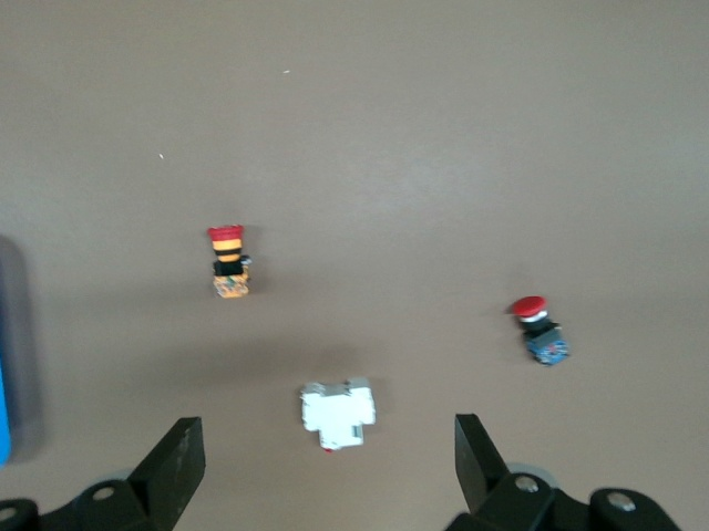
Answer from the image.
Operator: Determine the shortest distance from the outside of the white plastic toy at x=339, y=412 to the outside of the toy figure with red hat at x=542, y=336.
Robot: ~18.5 cm.
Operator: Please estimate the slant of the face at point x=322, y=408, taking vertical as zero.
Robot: ~89 degrees.
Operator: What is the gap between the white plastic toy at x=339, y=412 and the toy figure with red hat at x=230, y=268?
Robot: ~12.4 cm.
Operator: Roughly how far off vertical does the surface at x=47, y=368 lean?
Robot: ~90 degrees.
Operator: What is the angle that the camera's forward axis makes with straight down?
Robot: ~7 degrees.
